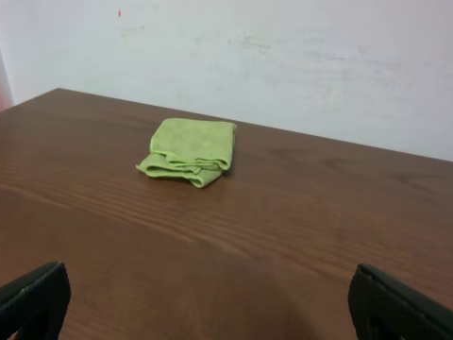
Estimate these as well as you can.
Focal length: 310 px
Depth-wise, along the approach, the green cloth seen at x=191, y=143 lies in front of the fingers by 35 centimetres.
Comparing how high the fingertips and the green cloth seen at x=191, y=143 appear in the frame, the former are lower.
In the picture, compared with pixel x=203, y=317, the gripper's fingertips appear higher.
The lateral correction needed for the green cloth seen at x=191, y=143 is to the left.
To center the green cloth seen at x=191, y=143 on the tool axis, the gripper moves 2 centimetres to the left and 9 centimetres down.
